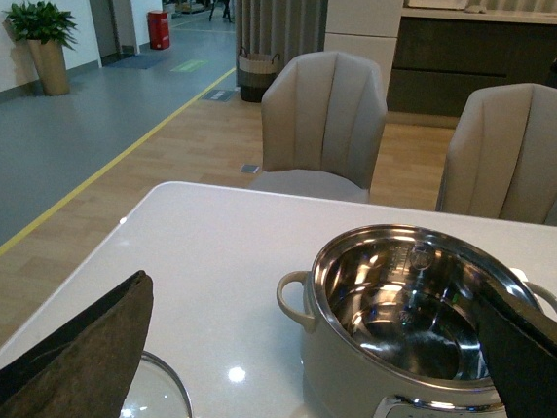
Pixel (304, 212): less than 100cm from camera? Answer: Yes.
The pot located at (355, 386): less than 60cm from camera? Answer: Yes.
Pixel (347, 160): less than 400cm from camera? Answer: Yes.
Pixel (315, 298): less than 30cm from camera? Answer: No.
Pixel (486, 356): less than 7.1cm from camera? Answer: No.
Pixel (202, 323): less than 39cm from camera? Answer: No.
